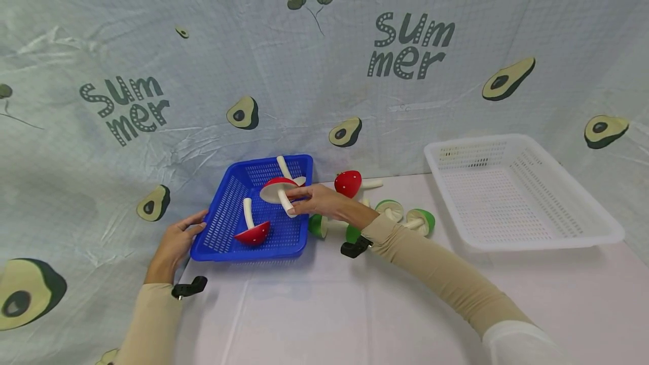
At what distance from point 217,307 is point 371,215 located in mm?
419

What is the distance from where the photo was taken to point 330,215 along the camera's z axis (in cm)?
49.3

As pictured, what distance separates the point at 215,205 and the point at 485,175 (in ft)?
2.44

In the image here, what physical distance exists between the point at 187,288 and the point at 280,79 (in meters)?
0.52

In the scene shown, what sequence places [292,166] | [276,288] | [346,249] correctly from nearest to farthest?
[346,249] → [276,288] → [292,166]

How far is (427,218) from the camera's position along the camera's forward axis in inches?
21.81

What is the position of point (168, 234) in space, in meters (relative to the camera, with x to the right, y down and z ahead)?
(-0.337, 0.122, 0.517)

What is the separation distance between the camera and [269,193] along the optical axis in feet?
1.93

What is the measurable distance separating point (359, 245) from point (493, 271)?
295mm

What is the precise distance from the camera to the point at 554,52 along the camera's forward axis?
482 mm

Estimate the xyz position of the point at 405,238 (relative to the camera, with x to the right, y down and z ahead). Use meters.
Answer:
(0.129, 0.102, 0.403)

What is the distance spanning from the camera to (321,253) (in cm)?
60.0

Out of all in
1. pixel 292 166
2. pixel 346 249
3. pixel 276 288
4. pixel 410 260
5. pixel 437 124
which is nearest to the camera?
pixel 410 260

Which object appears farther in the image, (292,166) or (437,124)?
(292,166)

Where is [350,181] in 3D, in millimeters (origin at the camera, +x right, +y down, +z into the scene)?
(63, -5, 656)

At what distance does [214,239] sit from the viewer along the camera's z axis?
594 mm

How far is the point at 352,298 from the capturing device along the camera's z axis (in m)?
0.52

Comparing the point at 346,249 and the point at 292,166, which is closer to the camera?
the point at 346,249

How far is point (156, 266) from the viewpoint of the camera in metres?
0.47

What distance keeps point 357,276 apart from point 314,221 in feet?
0.56

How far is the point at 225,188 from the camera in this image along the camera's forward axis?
678 mm

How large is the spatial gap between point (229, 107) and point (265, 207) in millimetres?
313

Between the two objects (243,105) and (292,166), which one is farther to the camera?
(292,166)
